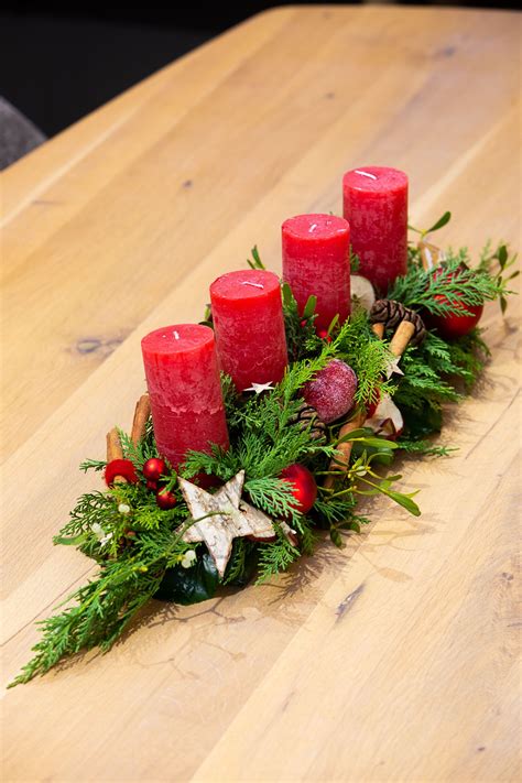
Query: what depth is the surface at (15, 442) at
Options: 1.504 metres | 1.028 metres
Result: 1.504 metres
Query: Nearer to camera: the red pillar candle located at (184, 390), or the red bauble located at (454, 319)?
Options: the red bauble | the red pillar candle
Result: the red pillar candle
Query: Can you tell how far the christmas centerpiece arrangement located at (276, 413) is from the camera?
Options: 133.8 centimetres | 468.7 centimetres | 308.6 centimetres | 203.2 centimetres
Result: 133.8 centimetres
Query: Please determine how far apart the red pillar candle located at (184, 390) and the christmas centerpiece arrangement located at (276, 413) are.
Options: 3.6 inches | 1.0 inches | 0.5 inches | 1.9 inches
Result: 3.6 inches
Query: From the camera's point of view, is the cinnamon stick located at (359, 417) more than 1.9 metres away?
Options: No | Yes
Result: No
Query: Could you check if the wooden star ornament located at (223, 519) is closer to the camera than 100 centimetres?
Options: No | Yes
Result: No
